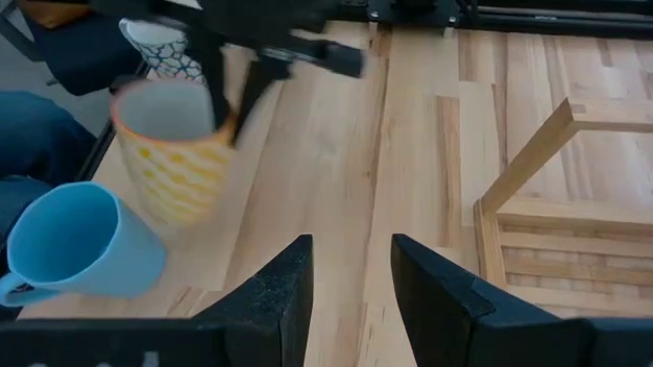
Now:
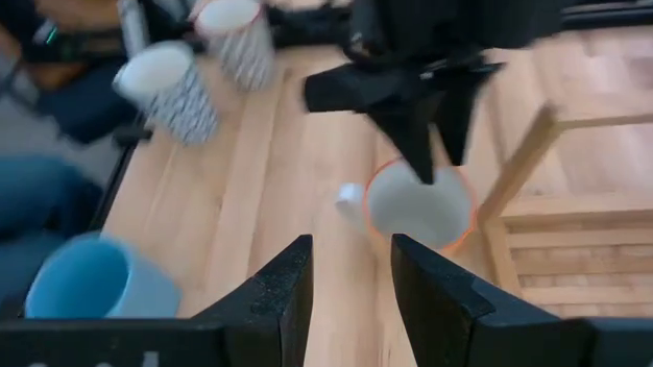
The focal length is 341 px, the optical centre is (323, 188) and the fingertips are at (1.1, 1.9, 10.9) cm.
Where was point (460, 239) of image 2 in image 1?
[453, 231]
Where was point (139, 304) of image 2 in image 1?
[122, 263]
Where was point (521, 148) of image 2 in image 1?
[528, 145]
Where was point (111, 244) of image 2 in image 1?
[101, 187]
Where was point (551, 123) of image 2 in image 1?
[569, 121]
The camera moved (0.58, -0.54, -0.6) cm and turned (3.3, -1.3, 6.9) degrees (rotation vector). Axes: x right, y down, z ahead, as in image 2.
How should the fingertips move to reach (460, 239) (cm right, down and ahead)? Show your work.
Match in image 1: (453, 231)
Lens distortion: small
With the camera's turn undone = (453, 231) rotated by (-3.3, 1.3, -6.9) degrees = (468, 235)
Parallax in x = 468 − 460 = 8 px, too small to triangulate
Depth ≈ 27.5 cm
Right of the camera ≈ 11.2 cm
Down from the camera ≈ 4.1 cm
Offset = (right, down, depth) − fingertips = (11.2, 4.1, 27.5) − (1.1, 1.9, 10.9) = (10.1, 2.2, 16.6) cm
Would closing now pinch that exact spot? no
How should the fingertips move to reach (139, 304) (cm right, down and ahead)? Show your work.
Match in image 1: (122, 263)
Lens distortion: small
With the camera's turn undone = (122, 263) rotated by (-3.3, 1.3, -6.9) degrees = (141, 306)
Parallax in x = 141 − 139 = 2 px, too small to triangulate
Depth ≈ 28.0 cm
Right of the camera ≈ -15.3 cm
Down from the camera ≈ 9.7 cm
Offset = (right, down, depth) − fingertips = (-15.3, 9.7, 28.0) − (1.1, 1.9, 10.9) = (-16.4, 7.8, 17.1) cm
Would closing now pinch that exact spot? no
